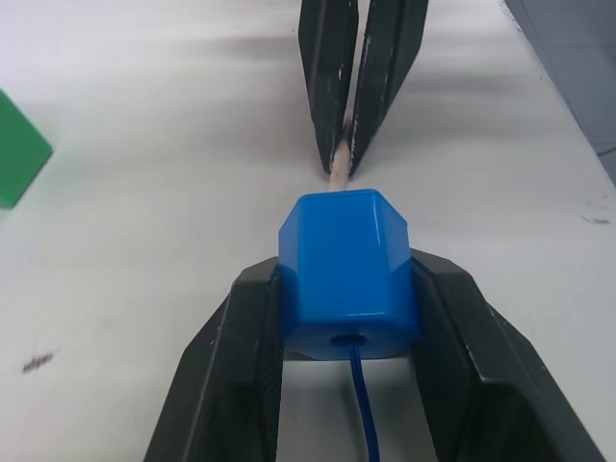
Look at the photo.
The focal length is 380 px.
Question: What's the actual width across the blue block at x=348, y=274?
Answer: About 2.8 cm across.

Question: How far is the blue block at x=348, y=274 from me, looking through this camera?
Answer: That's 7.6 cm.

